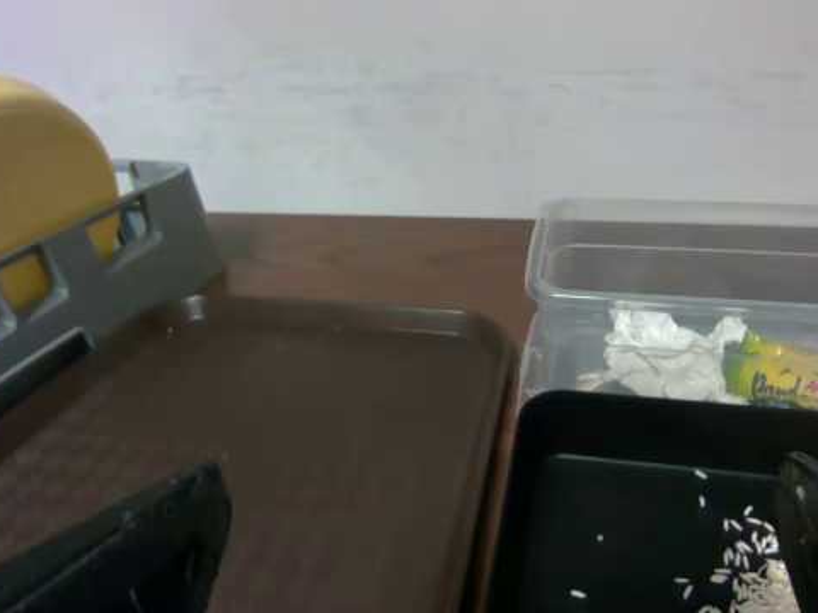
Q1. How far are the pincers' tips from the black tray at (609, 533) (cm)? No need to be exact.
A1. 21 centimetres

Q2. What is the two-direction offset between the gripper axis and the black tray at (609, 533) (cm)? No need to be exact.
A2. right: 6 centimetres; down: 15 centimetres

